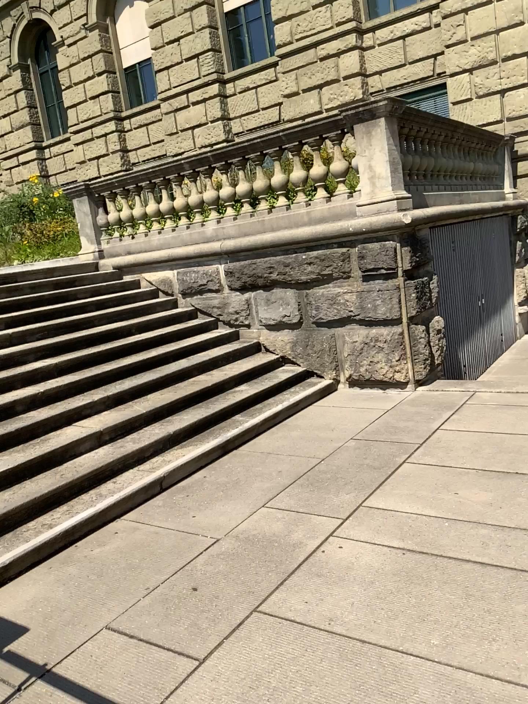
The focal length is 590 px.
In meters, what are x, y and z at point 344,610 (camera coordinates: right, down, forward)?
(0.35, 1.17, 2.56)

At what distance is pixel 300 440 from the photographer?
4.98 meters

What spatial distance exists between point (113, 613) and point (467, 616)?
1615mm

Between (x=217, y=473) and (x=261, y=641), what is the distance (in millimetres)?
2095

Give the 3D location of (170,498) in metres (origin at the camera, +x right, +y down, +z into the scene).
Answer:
(-0.64, 1.06, 4.04)

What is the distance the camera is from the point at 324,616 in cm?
255

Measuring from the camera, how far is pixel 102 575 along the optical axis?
3.16m

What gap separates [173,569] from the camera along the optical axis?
3.12m

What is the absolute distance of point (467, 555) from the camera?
2.88 meters

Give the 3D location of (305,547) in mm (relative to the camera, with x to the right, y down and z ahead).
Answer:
(230, 1098, 3170)

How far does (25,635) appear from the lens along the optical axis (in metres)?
2.73

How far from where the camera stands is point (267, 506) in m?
3.76

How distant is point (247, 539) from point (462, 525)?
1191mm

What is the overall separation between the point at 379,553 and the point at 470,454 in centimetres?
152

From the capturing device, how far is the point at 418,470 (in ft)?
13.2

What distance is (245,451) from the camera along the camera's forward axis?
489 centimetres
